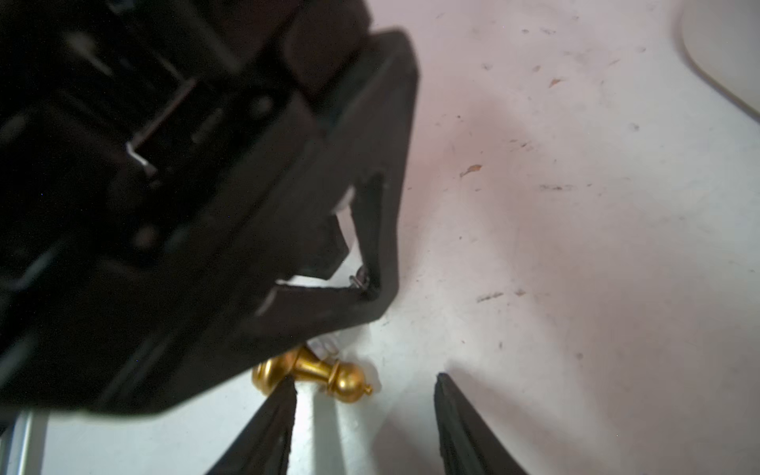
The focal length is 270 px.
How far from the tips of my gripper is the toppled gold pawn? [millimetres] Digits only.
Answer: 13
